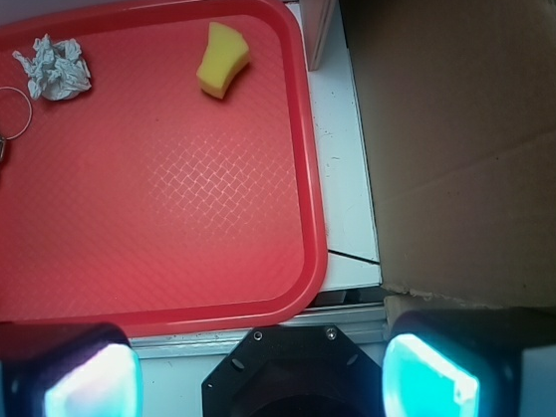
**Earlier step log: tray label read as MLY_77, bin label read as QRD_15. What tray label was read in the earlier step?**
MLY_77

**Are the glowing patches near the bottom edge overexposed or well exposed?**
Overexposed

**Given point (170,313) and point (458,108), return the one closer to the camera.**
point (458,108)

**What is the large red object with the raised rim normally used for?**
Carrying or holding items

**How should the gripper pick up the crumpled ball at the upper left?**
Close the fingers gently around it so it isn't crushed further.

**Which lies at the greater depth: point (471,35) or the sponge near (222,60)?**
sponge near (222,60)

**The sponge near (222,60) to point (26,258), how far? (Unit: cm) Roughly is fine. Leave out the unit.**
25

